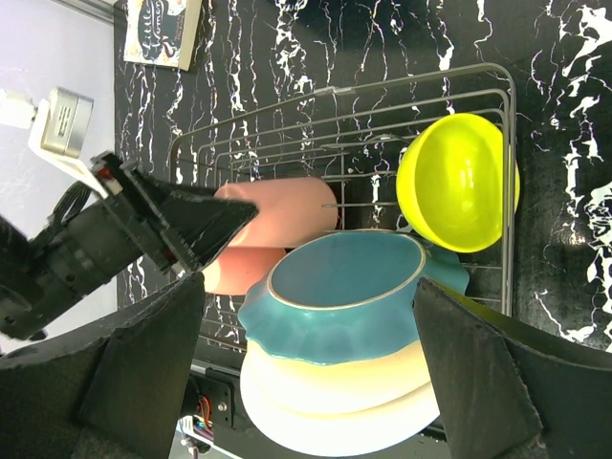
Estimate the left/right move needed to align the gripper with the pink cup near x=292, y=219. 1.6 cm to the left
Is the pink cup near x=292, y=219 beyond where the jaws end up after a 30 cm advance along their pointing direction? no
